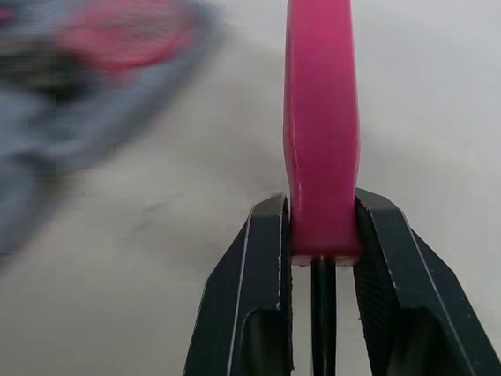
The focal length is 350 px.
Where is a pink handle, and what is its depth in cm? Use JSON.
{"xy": [320, 96], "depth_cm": 9.0}
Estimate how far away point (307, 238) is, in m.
0.08
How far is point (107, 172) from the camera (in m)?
0.14
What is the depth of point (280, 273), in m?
0.06
